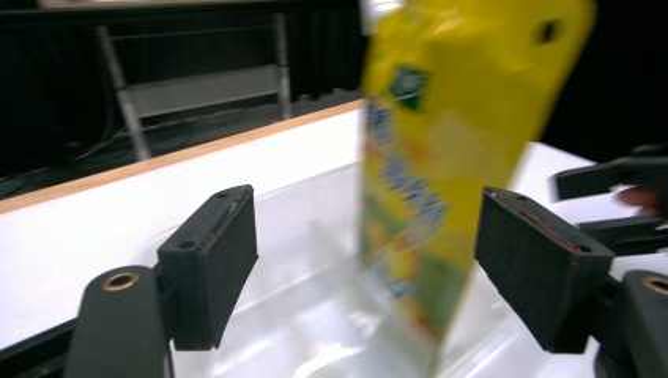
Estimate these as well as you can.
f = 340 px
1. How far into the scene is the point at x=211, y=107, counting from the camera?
2.094 m
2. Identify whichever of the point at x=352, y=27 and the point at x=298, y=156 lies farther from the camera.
the point at x=352, y=27
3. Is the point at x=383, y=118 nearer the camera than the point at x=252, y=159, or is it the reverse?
the point at x=383, y=118
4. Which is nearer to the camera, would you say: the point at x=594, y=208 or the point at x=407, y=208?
the point at x=407, y=208
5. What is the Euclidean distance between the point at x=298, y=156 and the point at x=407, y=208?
0.282 m
